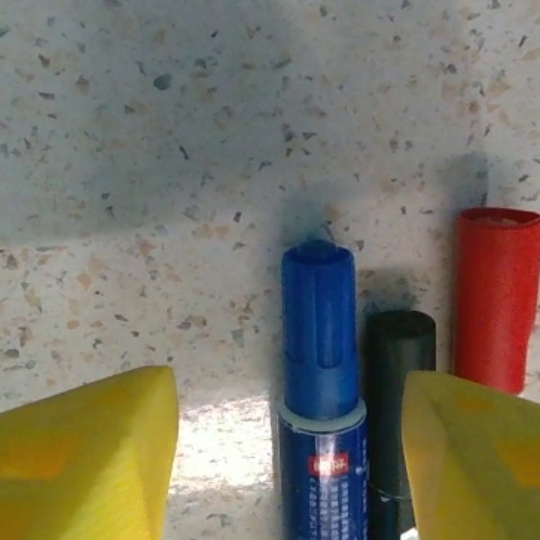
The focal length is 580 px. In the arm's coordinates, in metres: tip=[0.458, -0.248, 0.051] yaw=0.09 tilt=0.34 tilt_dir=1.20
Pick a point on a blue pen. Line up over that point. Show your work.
Blue pen: at (322, 415)
Spot straight below the gripper: (265, 316)
Gap right in the picture ≈ 0.010 m
Gap up in the picture ≈ -0.015 m
Picture right, in the arm's axes = (cos(yaw), sin(yaw)) = (cos(0.09), sin(0.09)) = (0.996, 0.090)
Picture up, in the arm's axes = (-sin(yaw), cos(yaw)) = (-0.090, 0.996)
Move = gap right · picture right + gap up · picture up = 0.010 · (0.996, 0.090) + (-0.015) · (-0.090, 0.996) = (0.011, -0.014) m
Target = tip + move = (0.458, -0.248) + (0.011, -0.014) = (0.469, -0.262) m
Distance to move = √(0.011² + (-0.014)²) = 0.018 m
Already lined up (within 0.02 m)? 0.018 < 0.02, so yes
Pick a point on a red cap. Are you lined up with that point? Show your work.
Red cap: at (497, 240)
Spot straight below the gripper: (265, 316)
Gap right in the picture ≈ 0.046 m
Gap up in the picture ≈ 0.020 m
Picture right, in the arm's axes = (cos(yaw), sin(yaw)) = (cos(0.09), sin(0.09)) = (0.996, 0.090)
Picture up, in the arm's axes = (-sin(yaw), cos(yaw)) = (-0.090, 0.996)
Move = gap right · picture right + gap up · picture up = 0.046 · (0.996, 0.090) + 0.020 · (-0.090, 0.996) = (0.044, 0.024) m
Target = tip + move = (0.458, -0.248) + (0.044, 0.024) = (0.502, -0.224) m
Distance to move = √(0.044² + 0.024²) = 0.050 m
Lined up (within 0.02 m)? 0.050 ≥ 0.02, so no
